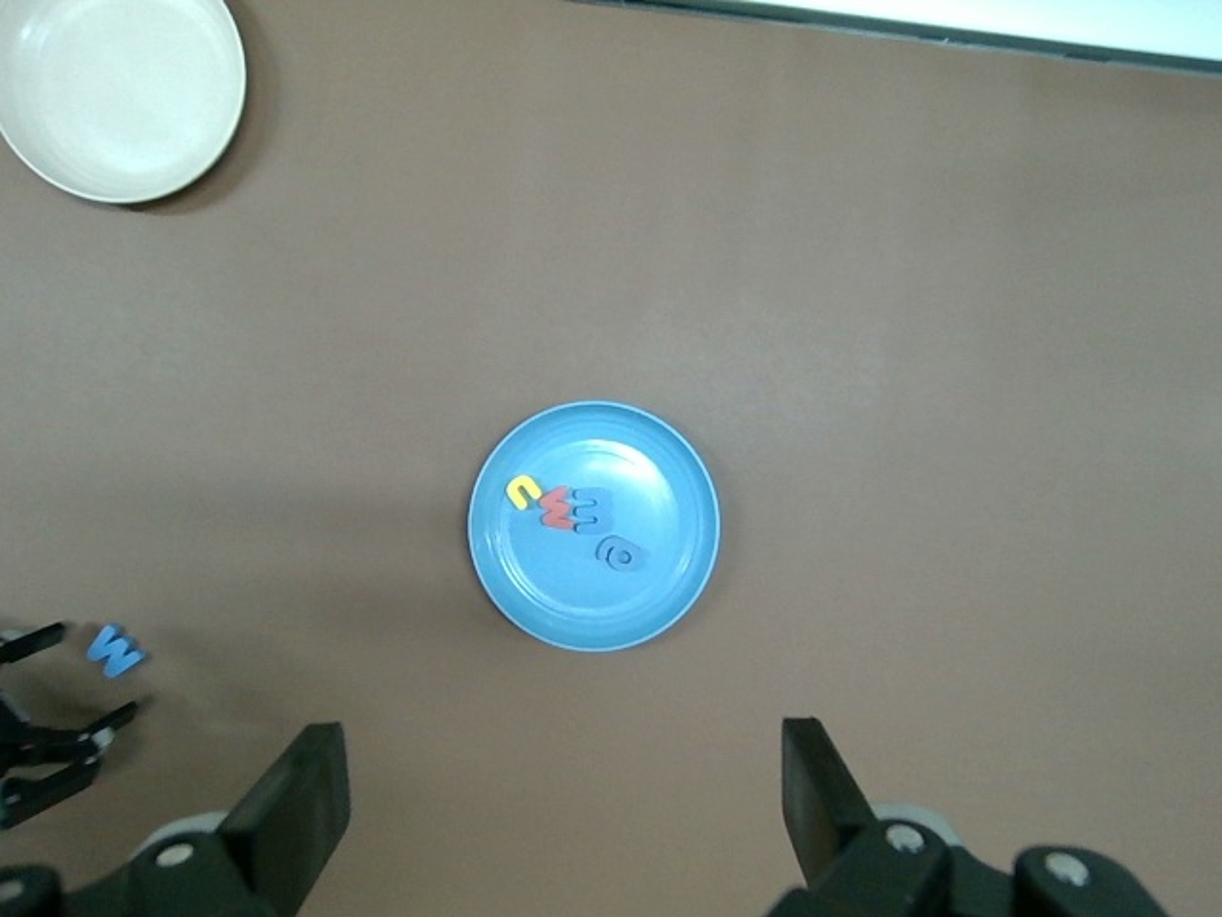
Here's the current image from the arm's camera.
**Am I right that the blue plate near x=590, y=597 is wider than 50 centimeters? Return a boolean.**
false

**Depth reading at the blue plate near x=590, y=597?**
~60.0 centimeters

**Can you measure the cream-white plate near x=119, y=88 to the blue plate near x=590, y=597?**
~54.8 centimeters

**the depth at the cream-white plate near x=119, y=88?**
~57.6 centimeters

